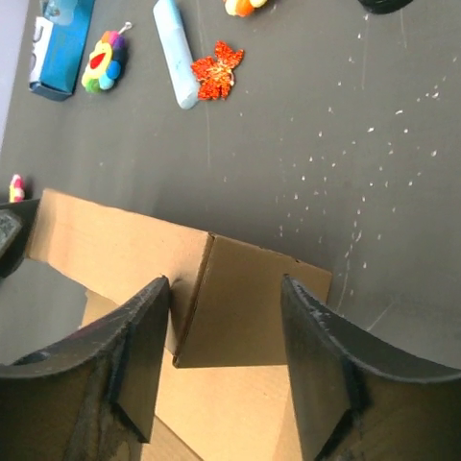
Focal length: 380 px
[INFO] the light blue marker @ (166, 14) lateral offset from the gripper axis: 5.6 centimetres to the left
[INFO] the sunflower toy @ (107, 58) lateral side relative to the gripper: Left
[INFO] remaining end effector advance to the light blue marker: 27.7 centimetres
